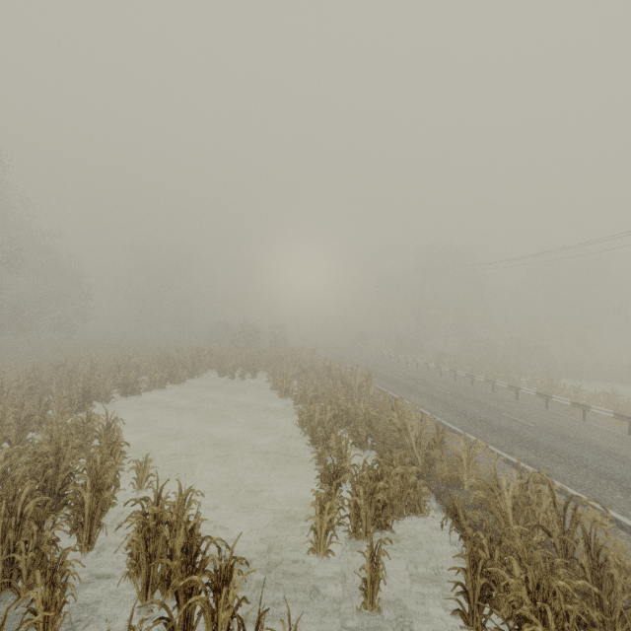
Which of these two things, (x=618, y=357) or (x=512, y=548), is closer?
(x=512, y=548)

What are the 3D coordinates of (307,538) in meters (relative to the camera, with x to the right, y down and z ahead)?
(-0.20, 5.26, 7.44)

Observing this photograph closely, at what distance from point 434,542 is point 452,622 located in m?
2.12

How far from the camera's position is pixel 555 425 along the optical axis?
46.2 feet

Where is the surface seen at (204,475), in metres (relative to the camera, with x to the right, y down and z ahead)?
(-3.66, 5.28, 10.41)

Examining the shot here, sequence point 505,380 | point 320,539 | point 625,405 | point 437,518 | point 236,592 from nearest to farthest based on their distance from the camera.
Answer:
point 236,592 < point 320,539 < point 437,518 < point 625,405 < point 505,380

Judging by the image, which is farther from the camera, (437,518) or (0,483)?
(437,518)

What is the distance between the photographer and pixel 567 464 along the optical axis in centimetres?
1013

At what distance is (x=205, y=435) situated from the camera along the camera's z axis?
13.9 metres

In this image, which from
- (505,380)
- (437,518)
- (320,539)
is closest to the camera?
(320,539)

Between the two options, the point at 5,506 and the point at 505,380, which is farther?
the point at 505,380

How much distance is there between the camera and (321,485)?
832cm

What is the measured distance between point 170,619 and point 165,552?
3.29 ft

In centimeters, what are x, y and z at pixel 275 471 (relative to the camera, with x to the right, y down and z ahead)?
(-138, 541, 1092)

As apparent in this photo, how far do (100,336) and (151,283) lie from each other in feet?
39.5

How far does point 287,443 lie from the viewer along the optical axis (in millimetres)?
13445

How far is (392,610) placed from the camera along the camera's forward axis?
219 inches

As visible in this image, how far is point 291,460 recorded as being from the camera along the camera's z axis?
464 inches

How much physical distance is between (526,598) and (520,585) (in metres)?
0.15

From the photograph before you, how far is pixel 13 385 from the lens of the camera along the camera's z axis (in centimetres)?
1303
